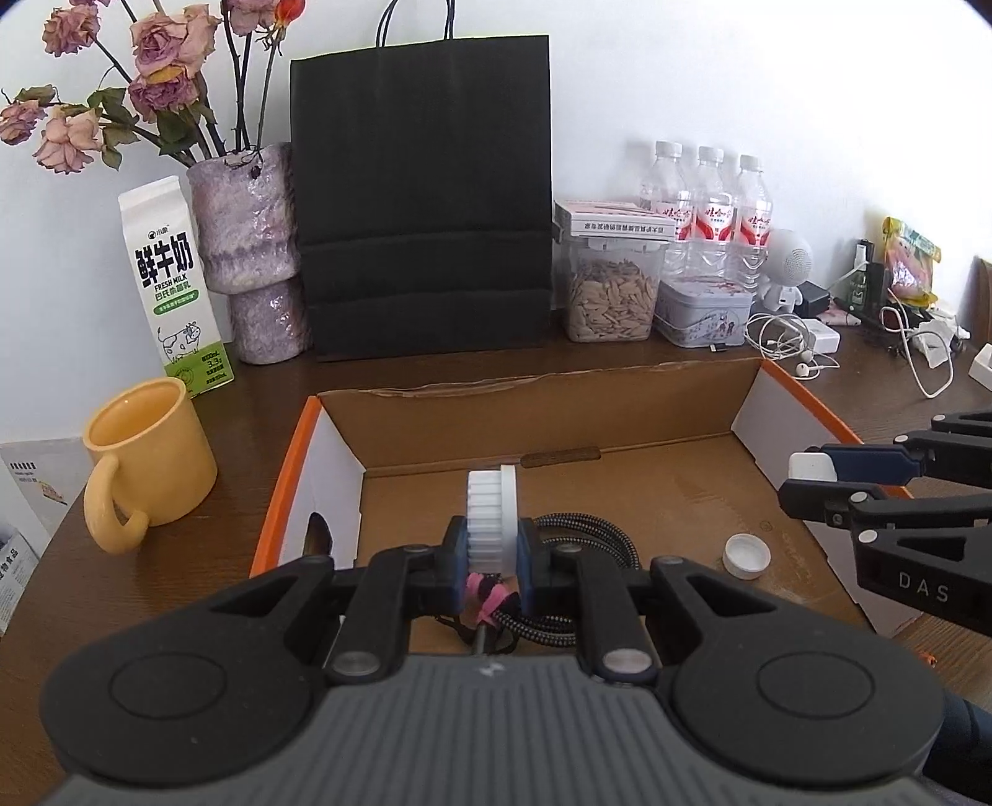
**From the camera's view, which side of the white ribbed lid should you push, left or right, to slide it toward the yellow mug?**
right

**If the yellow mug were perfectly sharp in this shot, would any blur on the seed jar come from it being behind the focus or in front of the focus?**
behind the focus

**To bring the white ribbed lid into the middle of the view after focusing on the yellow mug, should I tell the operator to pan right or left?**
right

